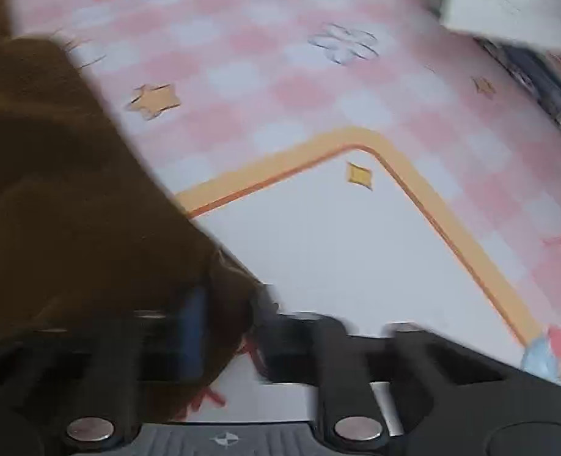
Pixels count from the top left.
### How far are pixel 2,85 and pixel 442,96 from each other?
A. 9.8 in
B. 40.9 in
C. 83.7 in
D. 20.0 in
A

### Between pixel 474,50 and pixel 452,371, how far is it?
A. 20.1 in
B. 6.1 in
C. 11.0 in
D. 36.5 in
C

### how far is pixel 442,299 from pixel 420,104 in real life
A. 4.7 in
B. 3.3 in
A

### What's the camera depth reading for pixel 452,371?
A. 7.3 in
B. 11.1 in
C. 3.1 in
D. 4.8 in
C

